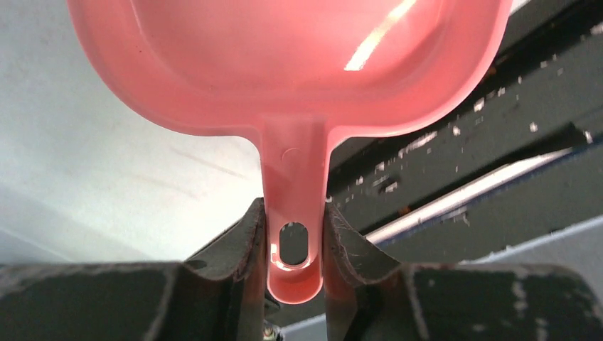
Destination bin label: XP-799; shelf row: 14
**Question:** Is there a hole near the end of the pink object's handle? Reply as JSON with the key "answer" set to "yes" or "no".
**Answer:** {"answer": "yes"}

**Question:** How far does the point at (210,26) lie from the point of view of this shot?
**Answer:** about 4.9 inches

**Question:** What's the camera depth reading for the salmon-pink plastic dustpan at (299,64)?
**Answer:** about 5.2 inches

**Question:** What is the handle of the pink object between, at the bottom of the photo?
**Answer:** two dark gripper fingers

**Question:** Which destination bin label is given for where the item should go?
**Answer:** XP-799

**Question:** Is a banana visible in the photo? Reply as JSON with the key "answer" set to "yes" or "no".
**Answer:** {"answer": "no"}

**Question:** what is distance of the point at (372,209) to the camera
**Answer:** about 8.5 inches

